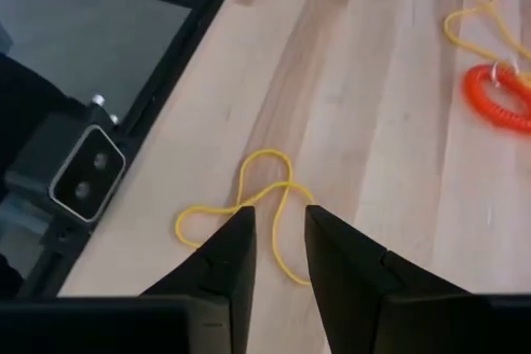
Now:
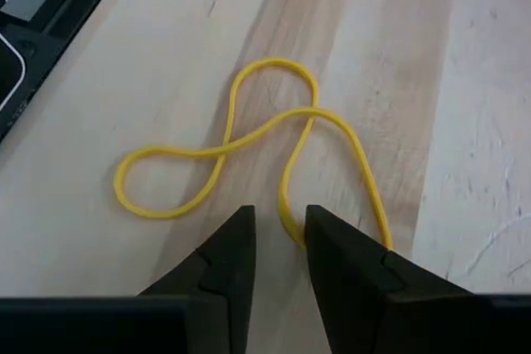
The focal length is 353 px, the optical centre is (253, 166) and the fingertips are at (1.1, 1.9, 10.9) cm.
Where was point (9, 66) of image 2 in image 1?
[117, 161]
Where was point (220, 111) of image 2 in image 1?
[234, 185]
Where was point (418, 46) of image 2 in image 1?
[355, 139]
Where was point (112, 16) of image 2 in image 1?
[168, 122]
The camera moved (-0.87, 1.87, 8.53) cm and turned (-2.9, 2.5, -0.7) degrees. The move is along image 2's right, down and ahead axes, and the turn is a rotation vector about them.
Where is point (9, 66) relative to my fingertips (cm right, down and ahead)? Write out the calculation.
In image 1: (117, 161)
Lens distortion: small
Corrected for the turn = (117, 161) rotated by (2.9, -2.5, 0.7) degrees = (99, 141)
Shift in x = 99 - 9 = 90 px
Pixels from centre = 99 - 253 = -154 px
Depth = (focal length * move right - pixels from centre * move ahead) / shift = (353 * (-0.87) - (-154) * 8.53) / 90 = (-307.11 - (-1313.62)) / 90 = 1006.51 / 90 = 11.2 cm
Right of the camera = (x - centre x) * depth / focal length = (9 - 253) * 11.2 / 353 = -7.7 cm
Down from the camera = (y - centre y) * depth / focal length = (66 - 166) * 11.2 / 353 = -3.2 cm
From the fingertips = (right, down, depth) - fingertips = (-7.7, -3.2, 11.2) - (1.1, 1.9, 10.9) = (-8.8, -5.1, 0.3) cm
Would the fingertips close on that exact spot? no
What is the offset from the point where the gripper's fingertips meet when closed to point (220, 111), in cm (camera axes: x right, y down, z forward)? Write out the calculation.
In image 1: (234, 185)
Lens distortion: small
Corrected for the turn = (234, 185) rotated by (2.9, -2.5, 0.7) degrees = (218, 167)
Shift in y = 167 - 111 = 56 px
Pixels from centre = 167 - 166 = 1 px
Depth = (focal length * move down - pixels from centre * move ahead) / shift = (353 * 1.87 - 1 * 8.53) / 56 = (660.11 - 8.53) / 56 = 651.58 / 56 = 11.6 cm
Right of the camera = (x - centre x) * depth / focal length = (220 - 253) * 11.6 / 353 = -1.1 cm
Down from the camera = (y - centre y) * depth / focal length = (111 - 166) * 11.6 / 353 = -1.8 cm
From the fingertips = (right, down, depth) - fingertips = (-1.1, -1.8, 11.6) - (1.1, 1.9, 10.9) = (-2.2, -3.7, 0.7) cm
Would the fingertips close on that exact spot? no
